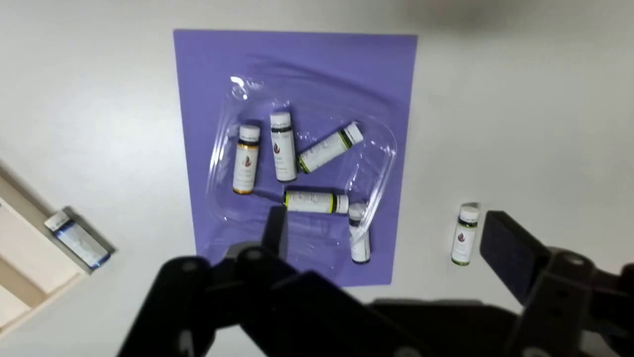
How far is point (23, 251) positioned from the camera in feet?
1.432

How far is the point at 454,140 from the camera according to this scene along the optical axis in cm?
44.4

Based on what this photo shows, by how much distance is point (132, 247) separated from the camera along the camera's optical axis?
0.455 metres

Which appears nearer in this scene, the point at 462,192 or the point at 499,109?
the point at 499,109

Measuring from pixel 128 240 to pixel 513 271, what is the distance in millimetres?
444

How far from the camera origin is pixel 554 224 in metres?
0.498

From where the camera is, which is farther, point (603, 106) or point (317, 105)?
point (603, 106)

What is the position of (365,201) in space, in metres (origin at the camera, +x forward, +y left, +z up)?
(0.459, -0.058, -0.027)

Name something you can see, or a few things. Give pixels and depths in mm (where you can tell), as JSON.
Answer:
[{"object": "smooth white tabletop", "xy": [519, 124], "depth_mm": 445}, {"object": "clear plastic tray", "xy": [383, 193]}, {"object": "lone small white cylindrical bottle", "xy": [464, 235], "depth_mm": 466}, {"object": "purple rectangular mat", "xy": [297, 44], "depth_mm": 391}]

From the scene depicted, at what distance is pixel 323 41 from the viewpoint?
1.289 feet

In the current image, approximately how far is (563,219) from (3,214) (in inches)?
27.64

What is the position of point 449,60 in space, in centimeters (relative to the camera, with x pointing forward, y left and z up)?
(41.3, -14.8, 13.6)

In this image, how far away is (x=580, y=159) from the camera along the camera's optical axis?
1.539 ft

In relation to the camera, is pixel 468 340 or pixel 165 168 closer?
pixel 468 340

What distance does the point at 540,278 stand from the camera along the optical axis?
98 millimetres

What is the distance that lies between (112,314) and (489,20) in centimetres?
58.9

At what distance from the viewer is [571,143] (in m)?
0.461

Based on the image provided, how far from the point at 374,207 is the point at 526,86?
0.230m
